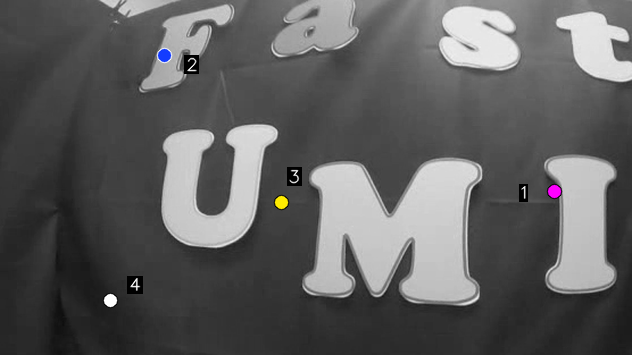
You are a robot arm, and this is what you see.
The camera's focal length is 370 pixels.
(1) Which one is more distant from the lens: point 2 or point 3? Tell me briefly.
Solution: Point 2, it's more distant.
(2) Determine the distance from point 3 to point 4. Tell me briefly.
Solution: I get 0.582m.
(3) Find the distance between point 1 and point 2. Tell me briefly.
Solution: About 1.077m.
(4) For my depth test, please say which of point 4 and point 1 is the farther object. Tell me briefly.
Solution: Point 4 is the farther one.
